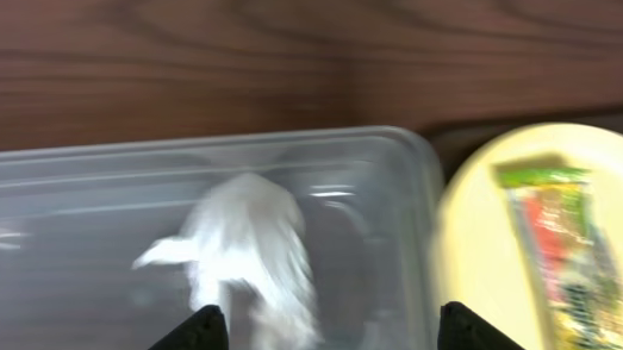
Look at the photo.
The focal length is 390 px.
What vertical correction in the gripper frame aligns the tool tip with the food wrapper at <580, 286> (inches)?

down 3.8 in

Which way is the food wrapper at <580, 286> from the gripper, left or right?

right

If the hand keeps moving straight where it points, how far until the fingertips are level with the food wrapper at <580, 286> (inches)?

around 5.0 in

